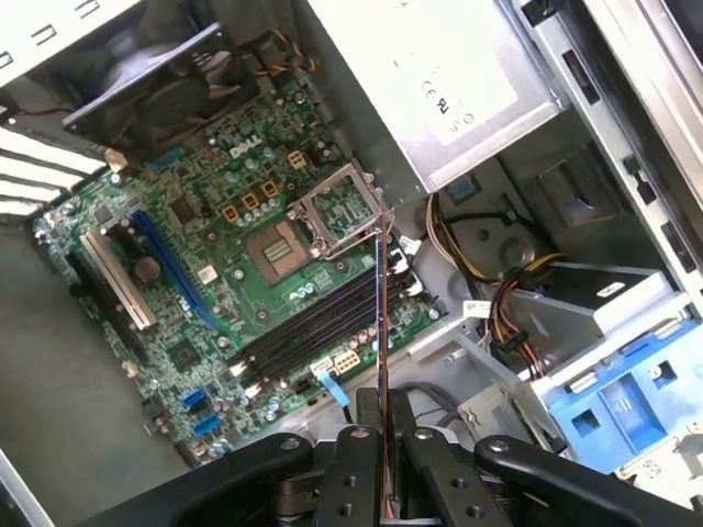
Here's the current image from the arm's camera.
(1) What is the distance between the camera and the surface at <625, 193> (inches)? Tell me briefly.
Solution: The range from the camera to the surface at <625, 193> is 8.0 in.
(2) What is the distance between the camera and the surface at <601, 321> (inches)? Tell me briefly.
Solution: The range from the camera to the surface at <601, 321> is 8.3 in.
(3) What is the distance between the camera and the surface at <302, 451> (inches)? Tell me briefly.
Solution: The range from the camera to the surface at <302, 451> is 4.2 in.
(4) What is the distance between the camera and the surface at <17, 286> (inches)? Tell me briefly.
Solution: The range from the camera to the surface at <17, 286> is 11.9 in.
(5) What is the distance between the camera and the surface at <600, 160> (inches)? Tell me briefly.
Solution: The range from the camera to the surface at <600, 160> is 8.1 in.
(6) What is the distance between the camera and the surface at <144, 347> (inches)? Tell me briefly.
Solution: The range from the camera to the surface at <144, 347> is 13.8 in.
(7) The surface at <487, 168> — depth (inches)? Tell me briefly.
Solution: The range from the camera to the surface at <487, 168> is 14.1 in.
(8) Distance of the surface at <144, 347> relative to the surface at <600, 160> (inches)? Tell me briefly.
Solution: The straight-line distance between the surface at <600, 160> and the surface at <144, 347> is 13.5 in.
